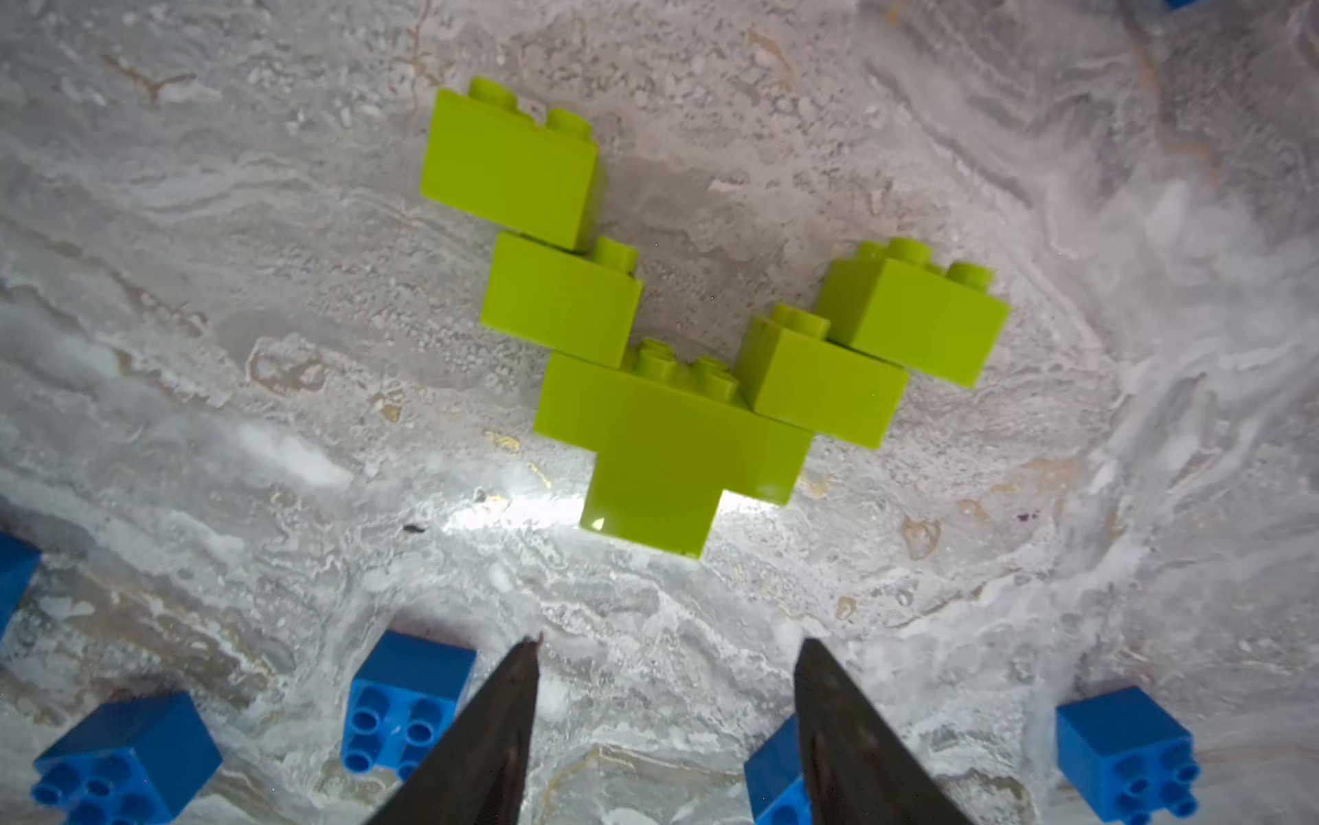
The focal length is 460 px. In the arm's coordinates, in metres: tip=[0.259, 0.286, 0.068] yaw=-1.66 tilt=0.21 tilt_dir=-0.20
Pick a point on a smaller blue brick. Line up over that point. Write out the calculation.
Smaller blue brick: at (776, 786)
Spot straight below the gripper: (659, 523)
Gap right in the picture ≈ 0.041 m
Gap up in the picture ≈ -0.089 m
Picture right, in the arm's axes = (cos(yaw), sin(yaw)) = (cos(-1.66), sin(-1.66)) = (-0.089, -0.996)
Picture up, in the arm's axes = (-sin(yaw), cos(yaw)) = (0.996, -0.089)
Move = gap right · picture right + gap up · picture up = 0.041 · (-0.089, -0.996) + (-0.089) · (0.996, -0.089) = (-0.092, -0.033) m
Goal = tip + move = (0.259, 0.286) + (-0.092, -0.033) = (0.167, 0.253) m
Length of the move = √((-0.092)² + (-0.033)²) = 0.098 m
Already lined up (within 0.02 m)? 0.098 ≥ 0.02, so no
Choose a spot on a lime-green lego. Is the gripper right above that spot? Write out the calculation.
Lime-green lego: at (510, 170)
Spot straight below the gripper: (659, 523)
Gap right in the picture ≈ -0.031 m
Gap up in the picture ≈ 0.092 m
Picture right, in the arm's axes = (cos(yaw), sin(yaw)) = (cos(-1.66), sin(-1.66)) = (-0.089, -0.996)
Picture up, in the arm's axes = (-sin(yaw), cos(yaw)) = (0.996, -0.089)
Move = gap right · picture right + gap up · picture up = -0.031 · (-0.089, -0.996) + 0.092 · (0.996, -0.089) = (0.094, 0.023) m
Goal = tip + move = (0.259, 0.286) + (0.094, 0.023) = (0.353, 0.309) m
Length of the move = √(0.094² + 0.023²) = 0.097 m
Lined up (within 0.02 m)? 0.097 ≥ 0.02, so no
